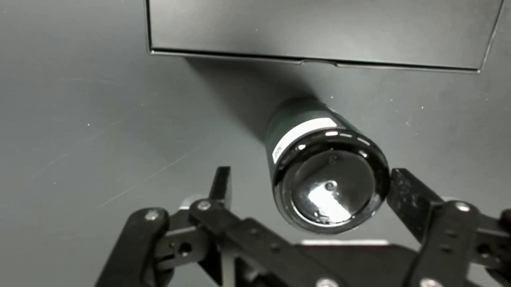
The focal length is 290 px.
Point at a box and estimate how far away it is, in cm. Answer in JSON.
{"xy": [315, 32], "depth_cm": 16.7}
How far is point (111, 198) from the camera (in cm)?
28.4
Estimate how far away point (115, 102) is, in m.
0.252
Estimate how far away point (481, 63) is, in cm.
17.5
